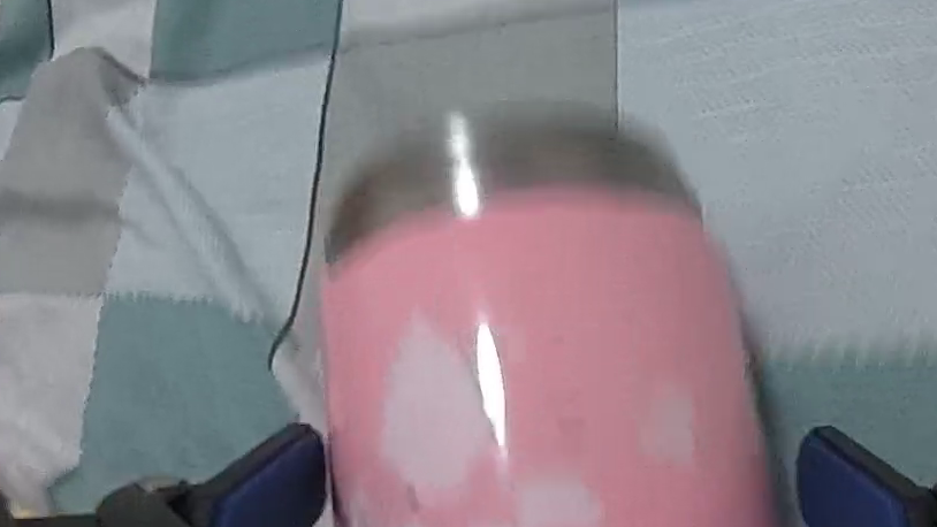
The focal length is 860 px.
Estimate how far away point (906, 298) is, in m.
0.17
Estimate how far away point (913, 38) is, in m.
0.19
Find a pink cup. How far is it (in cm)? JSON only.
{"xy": [553, 488], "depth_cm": 10.6}
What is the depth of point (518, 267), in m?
0.12
